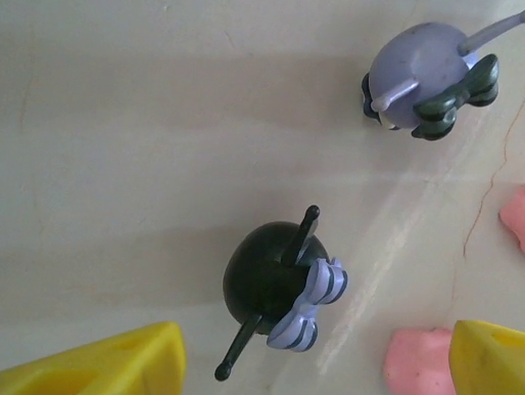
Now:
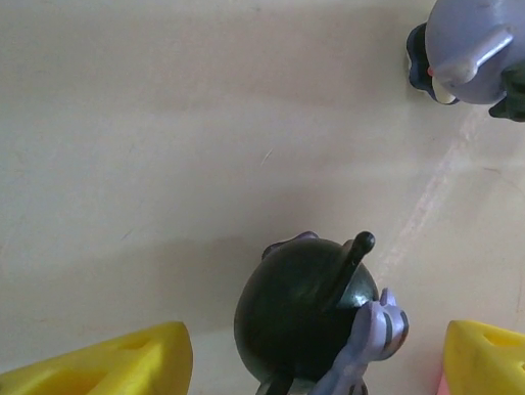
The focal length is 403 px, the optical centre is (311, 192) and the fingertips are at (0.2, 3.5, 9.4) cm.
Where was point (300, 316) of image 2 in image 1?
[271, 270]
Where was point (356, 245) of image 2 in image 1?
[307, 213]
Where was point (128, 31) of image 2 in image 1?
[152, 68]
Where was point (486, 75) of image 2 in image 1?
[406, 108]
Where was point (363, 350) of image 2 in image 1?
[312, 292]
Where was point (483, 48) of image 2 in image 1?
[396, 89]
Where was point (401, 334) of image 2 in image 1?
[341, 285]
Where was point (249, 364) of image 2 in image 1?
[233, 309]
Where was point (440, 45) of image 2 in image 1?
[376, 86]
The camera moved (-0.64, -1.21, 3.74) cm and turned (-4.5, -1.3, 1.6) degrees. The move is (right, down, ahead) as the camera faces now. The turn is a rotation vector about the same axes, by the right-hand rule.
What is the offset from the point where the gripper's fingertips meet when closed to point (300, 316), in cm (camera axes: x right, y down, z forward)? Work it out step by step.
In image 1: (271, 270)
Lens distortion: small
Corrected for the turn = (271, 270) rotated by (4.5, 1.3, -1.6) degrees = (282, 238)
Parallax in y = 238 - 316 = -78 px
Pixels from centre = 238 - 192 = 46 px
Depth = (focal length · move down - pixels from centre · move ahead) / parallax = (403 · (-1.21) - 46 · 3.74) / (-78) = (-487.63 - 172.04) / (-78) = -659.67 / (-78) = 8.5 cm
Right of the camera = (x - centre x) · depth / focal length = (300 - 311) · 8.5 / 403 = -0.2 cm
Down from the camera = (y - centre y) · depth / focal length = (316 - 192) · 8.5 / 403 = 2.6 cm
Offset = (right, down, depth) - fingertips = (-0.2, 2.6, 8.5) - (0.2, 3.5, 9.4) = (-0.4, -0.9, -0.9) cm
Between the fingers? maybe
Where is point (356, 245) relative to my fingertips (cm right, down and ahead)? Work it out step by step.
In image 1: (307, 213)
Lens distortion: small
Corrected for the turn = (307, 213) rotated by (4.5, 1.3, -1.6) degrees = (316, 181)
Parallax in y = 181 - 245 = -64 px
Pixels from centre = 181 - 192 = -11 px
Depth = (focal length · move down - pixels from centre · move ahead) / parallax = (403 · (-1.21) - (-11) · 3.74) / (-64) = (-487.63 - (-41.14)) / (-64) = -446.49 / (-64) = 7.0 cm
Right of the camera = (x - centre x) · depth / focal length = (356 - 311) · 7.0 / 403 = 0.8 cm
Down from the camera = (y - centre y) · depth / focal length = (245 - 192) · 7.0 / 403 = 0.9 cm
Offset = (right, down, depth) - fingertips = (0.8, 0.9, 7.0) - (0.2, 3.5, 9.4) = (0.6, -2.6, -2.4) cm
Between the fingers? no
